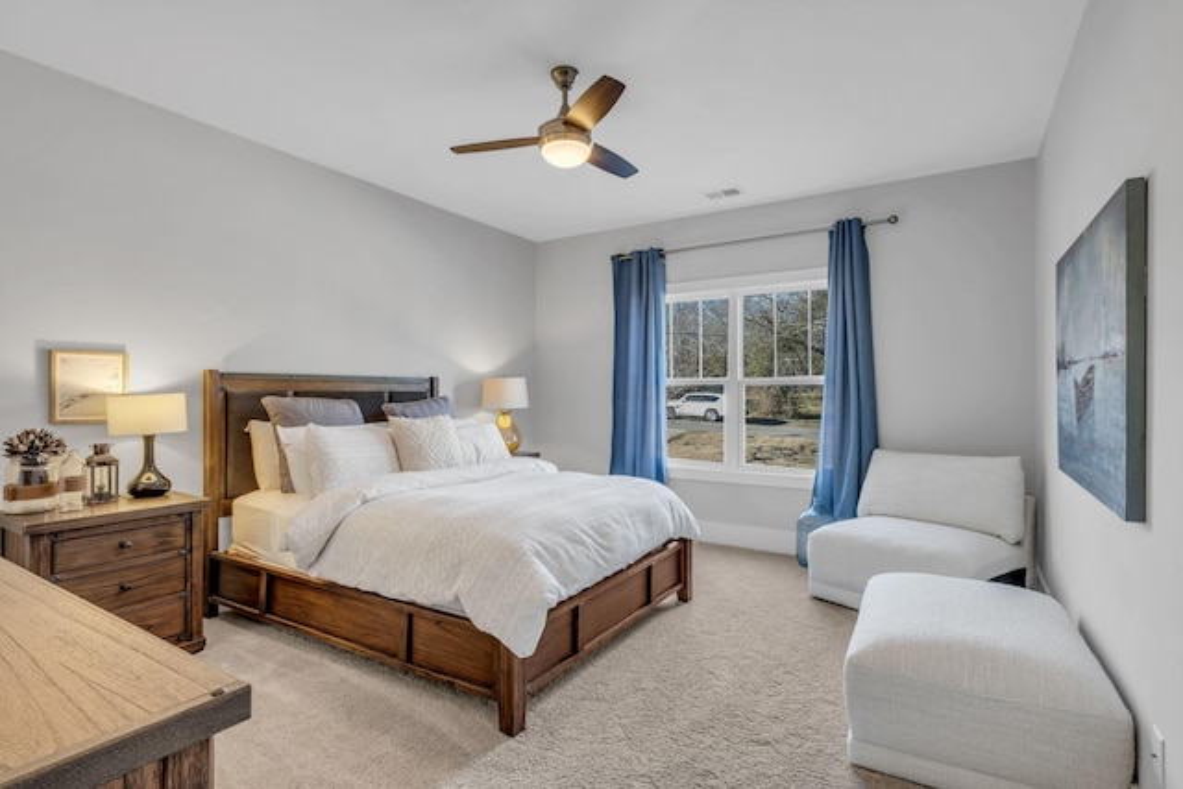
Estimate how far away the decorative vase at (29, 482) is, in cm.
251.6
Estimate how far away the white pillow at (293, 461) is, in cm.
328.8
